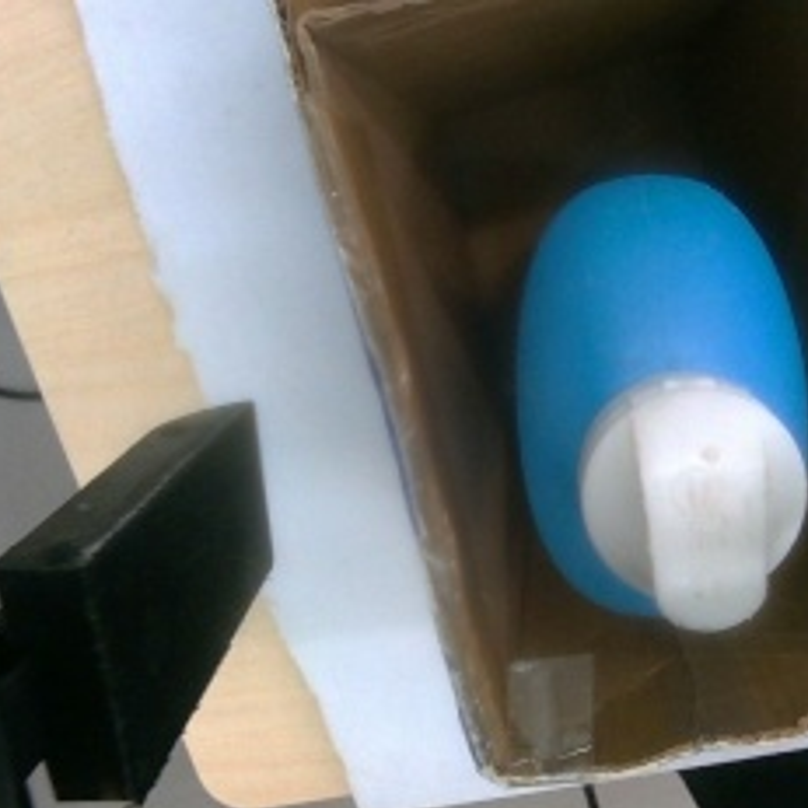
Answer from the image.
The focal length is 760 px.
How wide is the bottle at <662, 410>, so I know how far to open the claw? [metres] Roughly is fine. 0.05 metres
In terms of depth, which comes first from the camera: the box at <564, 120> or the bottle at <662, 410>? The bottle
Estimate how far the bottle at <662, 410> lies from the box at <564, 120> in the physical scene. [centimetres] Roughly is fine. 20 centimetres
